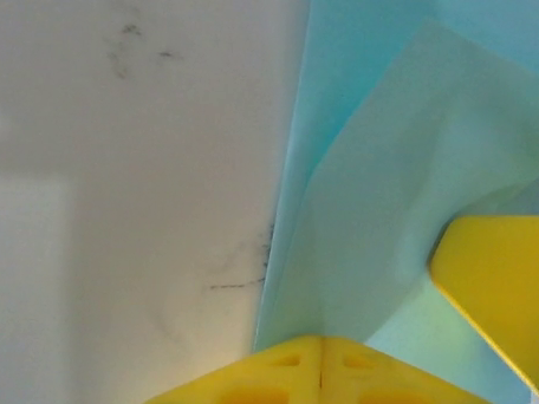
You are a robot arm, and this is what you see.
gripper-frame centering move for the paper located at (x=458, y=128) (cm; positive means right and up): 3, 4
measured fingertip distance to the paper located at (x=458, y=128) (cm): 6
